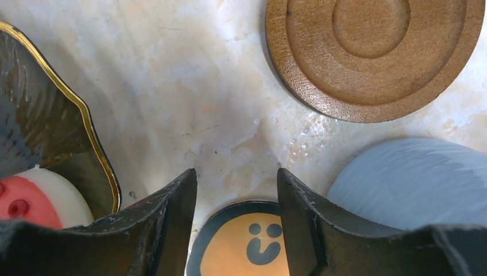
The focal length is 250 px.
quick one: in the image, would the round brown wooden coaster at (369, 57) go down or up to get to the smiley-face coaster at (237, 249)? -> Down.
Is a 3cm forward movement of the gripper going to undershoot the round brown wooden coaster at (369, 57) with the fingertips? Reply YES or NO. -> YES.
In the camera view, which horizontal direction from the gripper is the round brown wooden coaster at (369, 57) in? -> Right.
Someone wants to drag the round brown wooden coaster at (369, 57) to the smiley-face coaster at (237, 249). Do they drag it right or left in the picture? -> Left.
